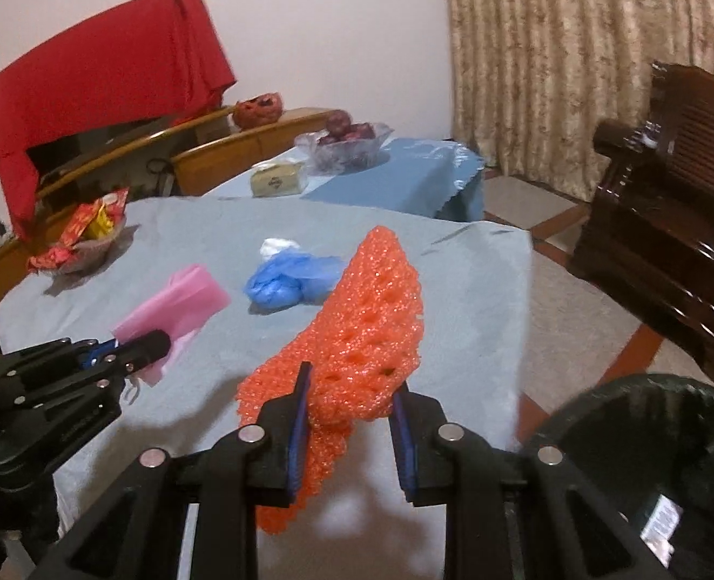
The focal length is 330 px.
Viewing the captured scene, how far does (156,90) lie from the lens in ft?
3.469

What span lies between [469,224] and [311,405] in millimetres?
439

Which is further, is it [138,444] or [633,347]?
[633,347]

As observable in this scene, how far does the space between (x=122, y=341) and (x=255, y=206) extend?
550 millimetres

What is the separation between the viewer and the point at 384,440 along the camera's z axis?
0.799 ft

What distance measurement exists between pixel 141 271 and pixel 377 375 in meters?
0.596

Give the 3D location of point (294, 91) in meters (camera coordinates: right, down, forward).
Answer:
(-0.356, -1.147, 1.652)

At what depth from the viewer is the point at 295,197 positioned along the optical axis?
0.693 m

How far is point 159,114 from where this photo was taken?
3.686ft

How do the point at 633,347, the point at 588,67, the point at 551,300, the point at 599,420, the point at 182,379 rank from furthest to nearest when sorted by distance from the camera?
1. the point at 588,67
2. the point at 551,300
3. the point at 633,347
4. the point at 182,379
5. the point at 599,420

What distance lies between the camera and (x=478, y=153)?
224.2 cm

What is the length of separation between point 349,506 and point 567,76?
2.232m

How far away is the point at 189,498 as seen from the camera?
0.063 metres

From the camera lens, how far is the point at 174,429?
0.267 metres

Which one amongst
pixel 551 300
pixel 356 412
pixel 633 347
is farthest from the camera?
pixel 551 300

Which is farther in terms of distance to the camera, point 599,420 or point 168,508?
point 599,420

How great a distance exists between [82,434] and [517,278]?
16.28 inches

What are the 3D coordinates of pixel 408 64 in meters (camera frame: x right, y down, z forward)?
(0.366, -1.557, 1.898)

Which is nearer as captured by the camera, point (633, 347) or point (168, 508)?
point (168, 508)

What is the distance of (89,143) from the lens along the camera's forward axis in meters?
1.062

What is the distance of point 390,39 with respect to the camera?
174.0cm

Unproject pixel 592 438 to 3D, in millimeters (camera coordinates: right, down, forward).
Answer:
(199, 126, 208)

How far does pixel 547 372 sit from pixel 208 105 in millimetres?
1588
